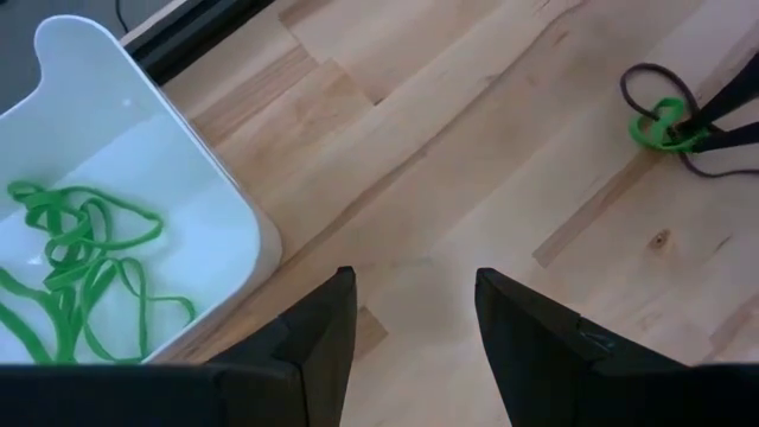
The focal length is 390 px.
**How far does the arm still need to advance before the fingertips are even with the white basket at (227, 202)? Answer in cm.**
12.1 centimetres

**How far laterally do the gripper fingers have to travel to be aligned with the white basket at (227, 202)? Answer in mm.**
Left by 103 millimetres

